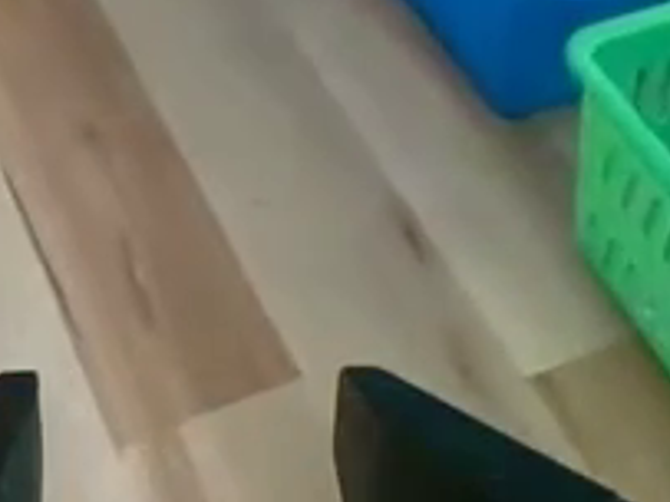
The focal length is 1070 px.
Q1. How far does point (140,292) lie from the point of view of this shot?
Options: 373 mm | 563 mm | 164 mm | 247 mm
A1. 247 mm

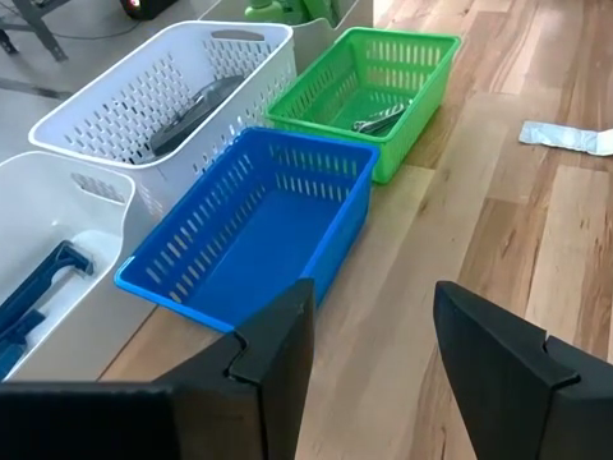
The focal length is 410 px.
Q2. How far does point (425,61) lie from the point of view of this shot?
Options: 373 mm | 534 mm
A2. 373 mm

